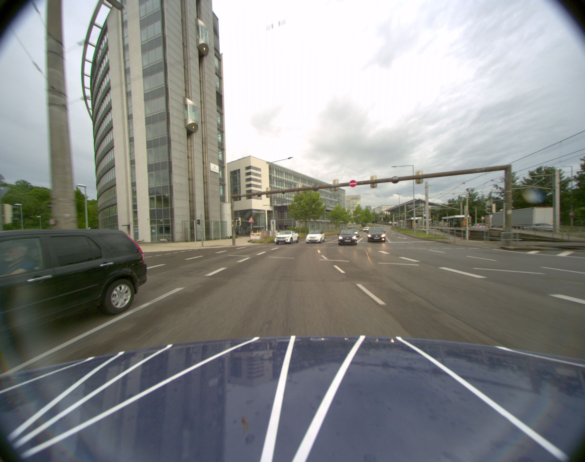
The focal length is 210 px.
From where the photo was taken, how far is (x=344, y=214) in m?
66.5

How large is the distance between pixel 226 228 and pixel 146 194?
1336 cm

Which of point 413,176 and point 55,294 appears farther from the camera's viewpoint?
point 413,176

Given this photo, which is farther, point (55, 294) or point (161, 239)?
point (161, 239)

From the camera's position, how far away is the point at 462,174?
1413 centimetres

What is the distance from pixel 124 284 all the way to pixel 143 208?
33.2 m

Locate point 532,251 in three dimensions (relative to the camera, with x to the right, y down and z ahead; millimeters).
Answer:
(13350, 1038, 11475)

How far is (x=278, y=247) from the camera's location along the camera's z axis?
18917 millimetres

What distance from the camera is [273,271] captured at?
8.43 m

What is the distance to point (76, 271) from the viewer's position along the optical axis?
11.7 ft

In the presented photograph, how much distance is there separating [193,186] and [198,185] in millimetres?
701

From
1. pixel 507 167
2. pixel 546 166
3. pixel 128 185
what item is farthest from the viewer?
pixel 546 166

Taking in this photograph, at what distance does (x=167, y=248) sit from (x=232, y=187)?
1887 inches

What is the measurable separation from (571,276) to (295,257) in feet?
33.3

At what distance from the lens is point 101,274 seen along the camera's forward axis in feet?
12.3

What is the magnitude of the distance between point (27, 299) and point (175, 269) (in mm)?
7000

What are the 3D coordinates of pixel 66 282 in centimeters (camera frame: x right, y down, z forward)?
(-340, 74, 308)

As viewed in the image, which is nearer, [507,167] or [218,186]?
[507,167]

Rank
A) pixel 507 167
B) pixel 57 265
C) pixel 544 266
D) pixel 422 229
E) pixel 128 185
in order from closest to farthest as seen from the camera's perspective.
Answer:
pixel 57 265
pixel 544 266
pixel 507 167
pixel 128 185
pixel 422 229

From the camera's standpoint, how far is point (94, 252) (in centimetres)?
373

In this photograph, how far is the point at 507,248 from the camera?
40.0 ft

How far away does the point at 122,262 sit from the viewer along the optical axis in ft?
13.9

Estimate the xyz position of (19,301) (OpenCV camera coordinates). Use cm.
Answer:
(-348, 87, 261)
